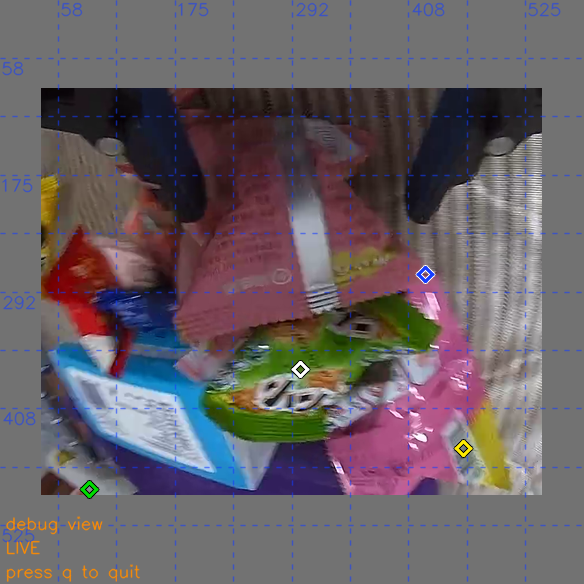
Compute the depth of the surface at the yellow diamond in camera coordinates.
127 millimeters
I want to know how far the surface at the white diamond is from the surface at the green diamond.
571 millimeters
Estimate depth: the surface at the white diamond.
117 millimeters
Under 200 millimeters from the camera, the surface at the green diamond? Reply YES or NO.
NO
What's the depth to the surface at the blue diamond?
143 millimeters
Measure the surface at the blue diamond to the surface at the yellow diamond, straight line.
77 millimeters
